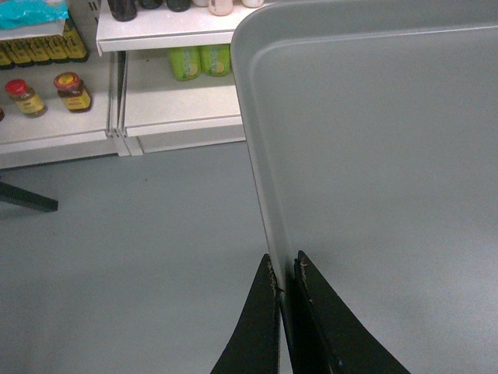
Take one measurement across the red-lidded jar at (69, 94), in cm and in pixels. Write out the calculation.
True span ≈ 7.8 cm
Endpoints: (61, 99), (84, 86)
Span in the image = √((84 - 61)² + (99 - 86)²) = 26 px
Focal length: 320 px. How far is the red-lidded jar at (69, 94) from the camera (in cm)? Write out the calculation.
Distance = focal length · true span / span in the image = 320 · 7.8 / 26 = 96.0 cm
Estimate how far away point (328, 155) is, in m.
0.125
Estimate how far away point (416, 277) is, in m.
0.101
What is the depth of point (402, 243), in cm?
10.6
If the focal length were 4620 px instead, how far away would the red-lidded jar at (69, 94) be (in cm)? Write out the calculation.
Distance = focal length · true span / span in the image = 4620 · 7.8 / 26 = 1386.0 cm
